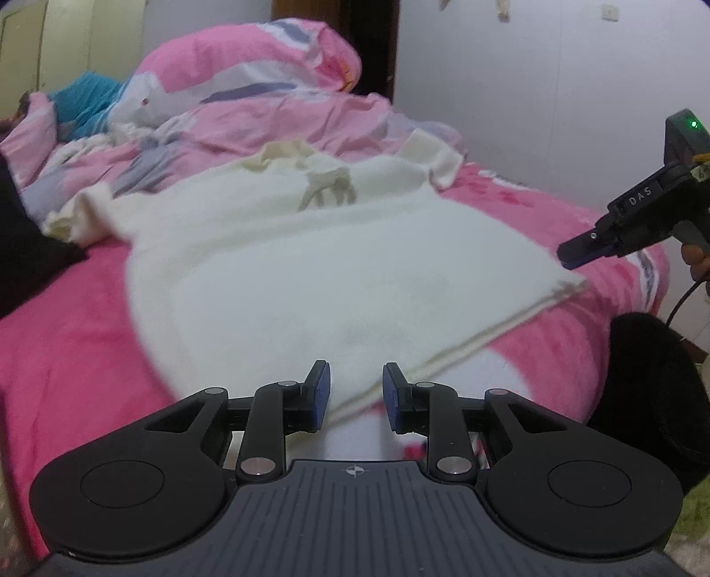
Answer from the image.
Question: When you look at this photo, can you tell me which of the two, the crumpled pink quilt near column 266, row 102 or the white wall near column 533, row 89, is positioned farther away from the camera that took it? Return JSON.
Answer: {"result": "white wall"}

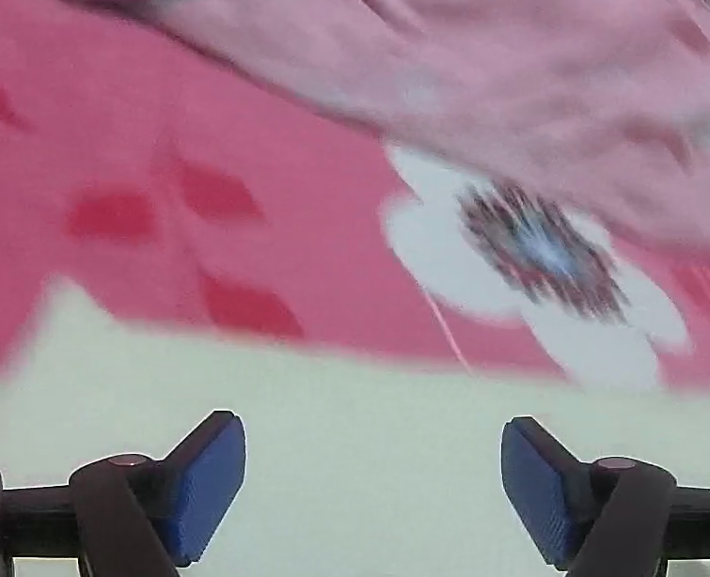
Question: When you look at this photo, can you tell me which of the two, the white garment near column 371, row 399 or the point at column 587, row 257, is positioned farther away from the camera that took it? Return JSON.
Answer: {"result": "point at column 587, row 257"}

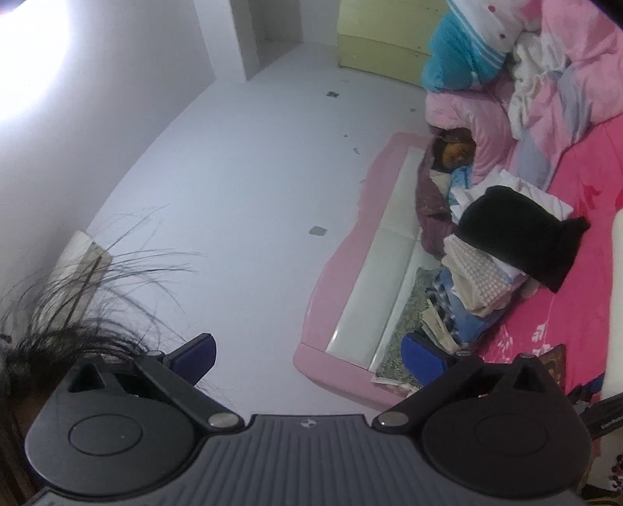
Question: When you look at this photo, can you tell me which of the two, the point at column 254, row 256 or the point at column 432, row 373, is positioned farther away from the camera that took it? Return JSON.
Answer: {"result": "point at column 254, row 256"}

